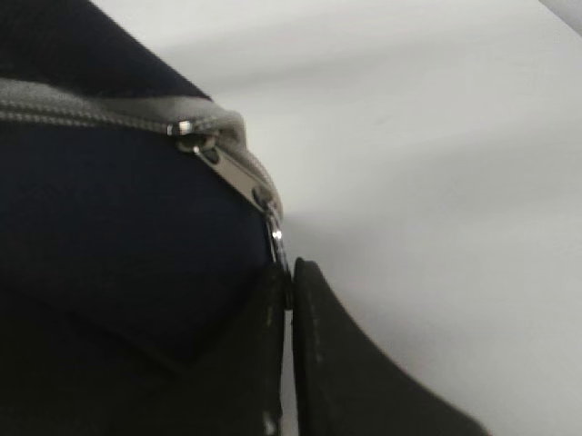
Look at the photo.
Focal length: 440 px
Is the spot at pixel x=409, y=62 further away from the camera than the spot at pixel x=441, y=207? Yes.
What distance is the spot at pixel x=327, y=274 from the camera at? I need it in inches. That's 10.4 in.
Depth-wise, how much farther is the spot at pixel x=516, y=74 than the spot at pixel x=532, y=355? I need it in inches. Around 6.3 in, I think.
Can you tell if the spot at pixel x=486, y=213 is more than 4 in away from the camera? Yes.
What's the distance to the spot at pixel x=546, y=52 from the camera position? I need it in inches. Estimated at 15.3 in.
